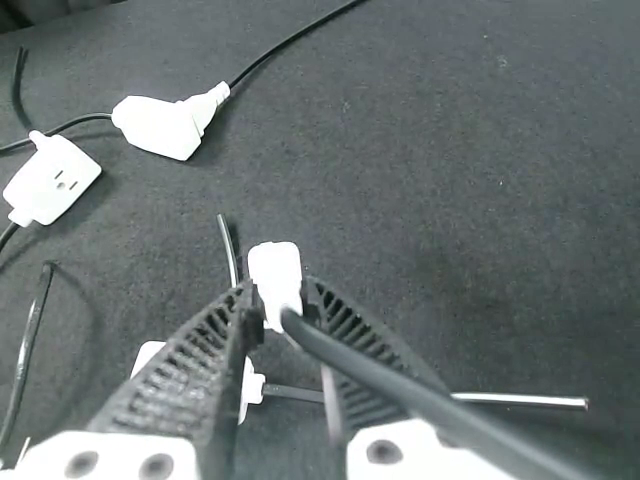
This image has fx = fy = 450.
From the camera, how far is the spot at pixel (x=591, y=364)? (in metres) It's about 0.186 metres away.
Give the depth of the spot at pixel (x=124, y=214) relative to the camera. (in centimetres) Around 27.0 centimetres.
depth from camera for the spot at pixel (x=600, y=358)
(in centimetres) It's roughly 18.6 centimetres from the lens.
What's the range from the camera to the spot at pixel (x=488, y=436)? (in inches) It's 2.9 inches away.
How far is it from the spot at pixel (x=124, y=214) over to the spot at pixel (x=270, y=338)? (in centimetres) 12.3 centimetres or so.
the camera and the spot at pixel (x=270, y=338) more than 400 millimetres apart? no
